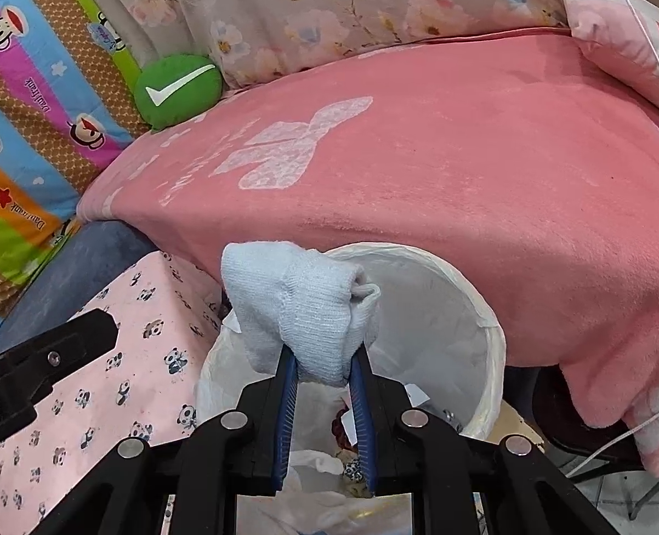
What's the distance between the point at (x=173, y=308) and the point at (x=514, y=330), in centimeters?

The direct distance between the point at (x=173, y=308) and the point at (x=514, y=330) works out to 39.3 cm.

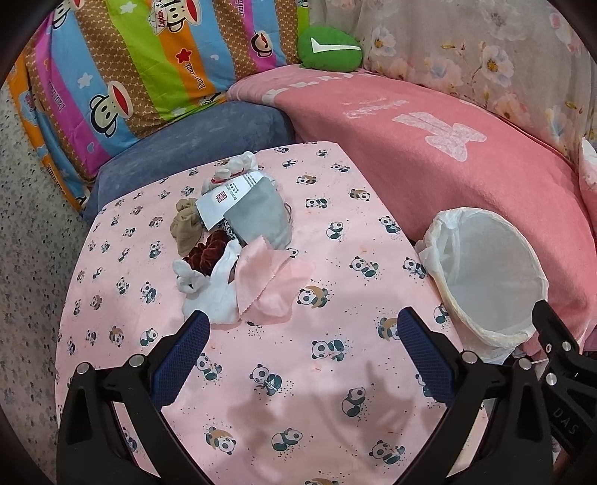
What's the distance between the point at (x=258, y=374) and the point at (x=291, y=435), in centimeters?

The direct distance between the point at (x=258, y=374) and the point at (x=291, y=435) works out to 7.6 cm.

